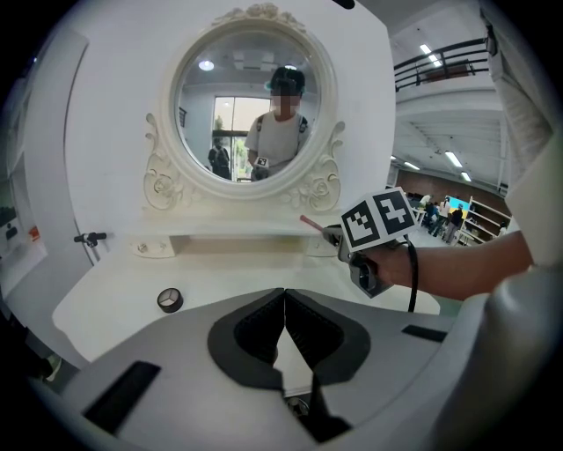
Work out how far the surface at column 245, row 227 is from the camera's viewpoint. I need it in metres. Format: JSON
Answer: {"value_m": 0.328}
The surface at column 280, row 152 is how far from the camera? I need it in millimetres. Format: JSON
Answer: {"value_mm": 383}
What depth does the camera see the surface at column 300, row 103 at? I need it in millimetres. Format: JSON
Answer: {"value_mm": 330}
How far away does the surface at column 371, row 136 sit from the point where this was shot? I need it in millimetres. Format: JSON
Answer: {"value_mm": 402}
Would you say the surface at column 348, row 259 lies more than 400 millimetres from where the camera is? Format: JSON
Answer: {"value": false}
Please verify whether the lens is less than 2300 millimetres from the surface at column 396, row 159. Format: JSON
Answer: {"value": false}
